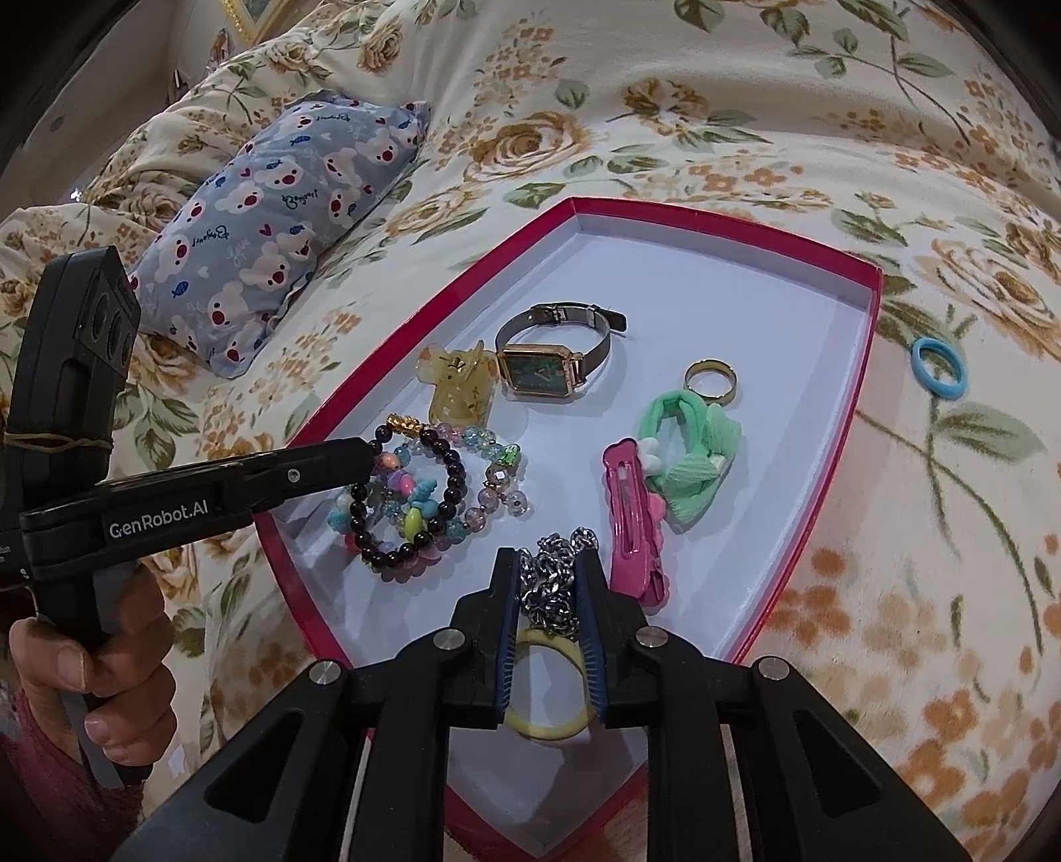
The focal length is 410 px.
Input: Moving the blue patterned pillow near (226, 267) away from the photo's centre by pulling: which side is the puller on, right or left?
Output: left
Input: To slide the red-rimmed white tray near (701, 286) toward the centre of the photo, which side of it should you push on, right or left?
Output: right
